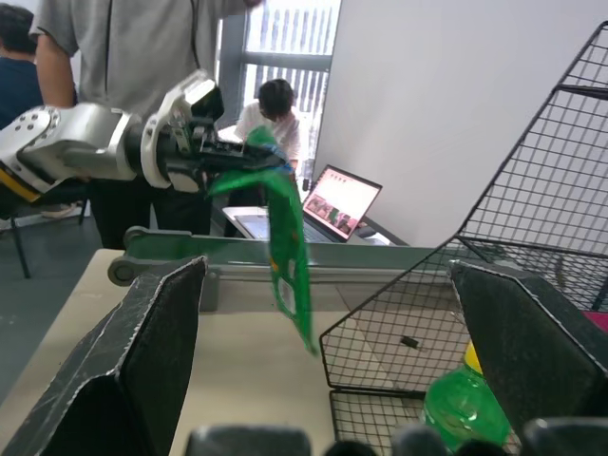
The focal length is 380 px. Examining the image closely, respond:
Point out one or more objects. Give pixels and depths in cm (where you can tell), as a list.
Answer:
- laptop (337, 200): 121.4 cm
- bag (286, 229)

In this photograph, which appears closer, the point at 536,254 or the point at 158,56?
the point at 536,254

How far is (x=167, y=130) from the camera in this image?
32.0cm

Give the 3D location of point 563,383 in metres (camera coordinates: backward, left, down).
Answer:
(-0.064, -0.045, 0.027)

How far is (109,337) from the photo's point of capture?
0.06 m

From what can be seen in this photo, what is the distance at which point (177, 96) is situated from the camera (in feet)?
0.99

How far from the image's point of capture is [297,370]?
1.377ft

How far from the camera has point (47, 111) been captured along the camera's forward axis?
1.049 feet

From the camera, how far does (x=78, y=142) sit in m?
0.31

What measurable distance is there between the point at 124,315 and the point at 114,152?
29.0 cm

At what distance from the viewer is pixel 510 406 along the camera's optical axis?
0.08 m

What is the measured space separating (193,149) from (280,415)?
0.26 meters

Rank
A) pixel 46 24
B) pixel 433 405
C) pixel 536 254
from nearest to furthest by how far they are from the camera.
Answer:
pixel 433 405 → pixel 536 254 → pixel 46 24

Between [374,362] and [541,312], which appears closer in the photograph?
[541,312]

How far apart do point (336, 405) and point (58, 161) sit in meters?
0.35

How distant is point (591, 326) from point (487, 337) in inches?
0.93

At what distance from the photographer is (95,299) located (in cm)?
48.5

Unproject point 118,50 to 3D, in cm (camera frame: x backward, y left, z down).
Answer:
(-95.9, 47.2, -45.0)
